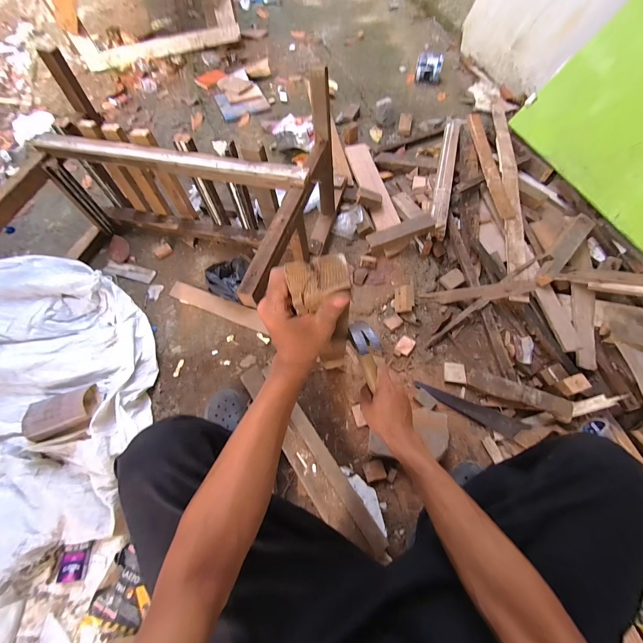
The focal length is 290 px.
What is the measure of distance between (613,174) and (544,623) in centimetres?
132.4

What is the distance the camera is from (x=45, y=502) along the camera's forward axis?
2.504 ft

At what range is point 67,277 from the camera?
39.51 inches

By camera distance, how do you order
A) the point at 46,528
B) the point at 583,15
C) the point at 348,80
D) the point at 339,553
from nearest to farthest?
the point at 339,553
the point at 46,528
the point at 583,15
the point at 348,80

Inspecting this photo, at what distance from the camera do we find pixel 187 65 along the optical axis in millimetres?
1789

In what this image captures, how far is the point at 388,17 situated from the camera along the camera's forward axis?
1.893 m

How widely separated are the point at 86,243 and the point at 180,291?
0.461m

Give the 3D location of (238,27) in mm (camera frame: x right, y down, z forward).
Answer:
(-529, -1867, 1856)

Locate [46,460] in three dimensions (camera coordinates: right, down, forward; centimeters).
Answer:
(-76.7, 38.8, 81.5)

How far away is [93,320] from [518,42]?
223.9 cm

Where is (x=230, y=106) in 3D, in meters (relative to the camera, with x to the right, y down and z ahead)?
(-0.484, -1.146, 1.559)

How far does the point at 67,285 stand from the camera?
988mm

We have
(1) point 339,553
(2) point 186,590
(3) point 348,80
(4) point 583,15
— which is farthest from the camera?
(3) point 348,80

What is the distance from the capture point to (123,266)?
44.48 inches

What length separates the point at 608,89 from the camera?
1.026m

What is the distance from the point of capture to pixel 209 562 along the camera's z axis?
275 millimetres

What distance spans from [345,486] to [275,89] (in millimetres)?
1934

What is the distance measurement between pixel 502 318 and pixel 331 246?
2.116ft

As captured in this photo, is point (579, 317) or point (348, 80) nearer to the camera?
point (579, 317)

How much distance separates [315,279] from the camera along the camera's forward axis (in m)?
0.249

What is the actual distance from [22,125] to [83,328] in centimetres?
156.0

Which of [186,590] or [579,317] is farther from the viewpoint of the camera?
[579,317]

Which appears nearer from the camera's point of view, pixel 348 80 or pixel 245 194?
pixel 245 194
